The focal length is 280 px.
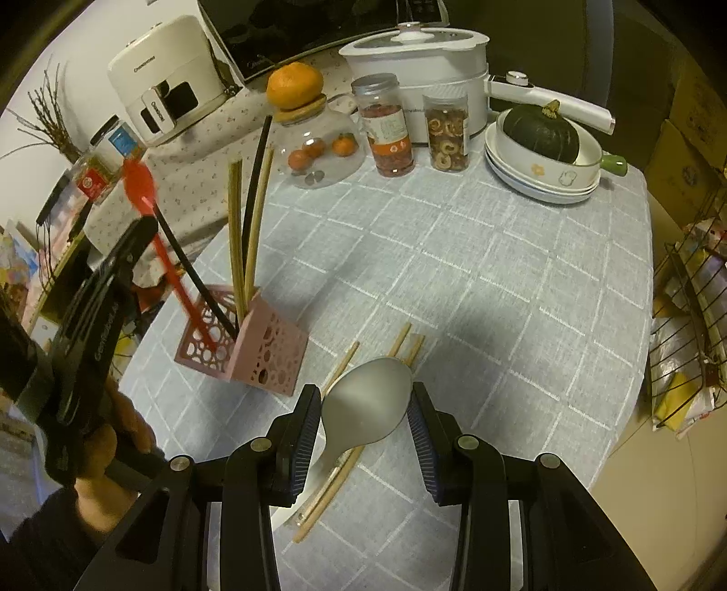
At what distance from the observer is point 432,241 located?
0.302 m

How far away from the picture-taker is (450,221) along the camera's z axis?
1.010 feet

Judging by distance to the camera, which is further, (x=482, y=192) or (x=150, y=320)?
(x=150, y=320)

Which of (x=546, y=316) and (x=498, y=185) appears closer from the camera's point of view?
(x=546, y=316)

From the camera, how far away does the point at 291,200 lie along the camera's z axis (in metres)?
0.400

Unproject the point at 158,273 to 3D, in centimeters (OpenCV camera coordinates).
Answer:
(-58.8, -13.2, 63.3)

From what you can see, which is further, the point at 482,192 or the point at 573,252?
the point at 482,192

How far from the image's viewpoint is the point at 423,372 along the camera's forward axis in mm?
248

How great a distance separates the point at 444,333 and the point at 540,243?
160mm

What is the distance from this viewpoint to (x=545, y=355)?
222mm

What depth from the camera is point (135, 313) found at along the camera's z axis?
666 mm

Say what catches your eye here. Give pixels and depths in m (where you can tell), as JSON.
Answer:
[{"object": "wire rack", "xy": [689, 319]}, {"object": "grey spoon", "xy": [367, 409], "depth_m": 0.118}, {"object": "glass jar", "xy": [318, 145]}, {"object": "white pot", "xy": [421, 55]}, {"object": "pink holder", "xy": [268, 346], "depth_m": 0.227}]

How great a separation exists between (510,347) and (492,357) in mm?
20

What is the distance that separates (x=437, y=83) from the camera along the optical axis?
25.6cm

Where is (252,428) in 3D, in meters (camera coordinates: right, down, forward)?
(-0.119, 0.116, 0.265)

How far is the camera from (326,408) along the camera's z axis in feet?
0.396

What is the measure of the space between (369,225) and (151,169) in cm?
55.7

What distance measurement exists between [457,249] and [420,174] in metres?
0.145
